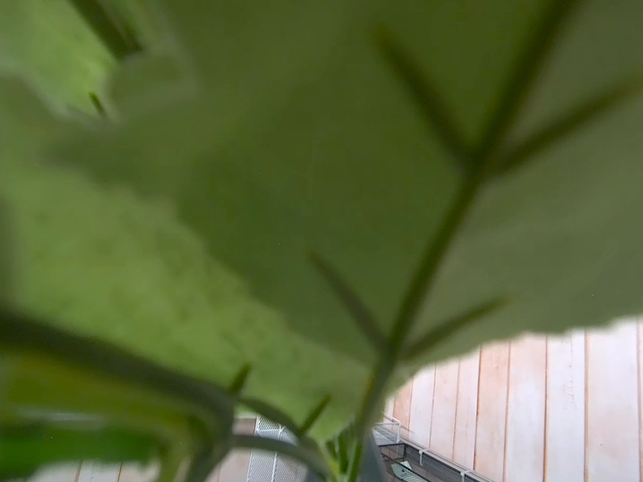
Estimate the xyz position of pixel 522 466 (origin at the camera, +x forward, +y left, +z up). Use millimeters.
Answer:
(659, -382, -403)

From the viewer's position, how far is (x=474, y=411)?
763mm

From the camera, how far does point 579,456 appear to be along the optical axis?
586 millimetres

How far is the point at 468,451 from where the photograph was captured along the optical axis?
0.751 meters

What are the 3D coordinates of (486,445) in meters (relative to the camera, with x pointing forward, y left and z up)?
(0.722, -0.343, -0.398)

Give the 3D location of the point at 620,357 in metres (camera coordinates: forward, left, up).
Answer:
(0.570, -0.501, -0.183)

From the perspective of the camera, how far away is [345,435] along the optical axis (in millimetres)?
84

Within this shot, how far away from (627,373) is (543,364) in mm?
132

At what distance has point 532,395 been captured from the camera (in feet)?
2.202

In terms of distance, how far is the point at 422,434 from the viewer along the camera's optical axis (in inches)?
33.84

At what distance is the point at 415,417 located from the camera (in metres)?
0.890

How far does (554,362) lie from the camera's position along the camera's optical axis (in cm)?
65.1

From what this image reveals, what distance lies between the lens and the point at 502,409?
71.3cm
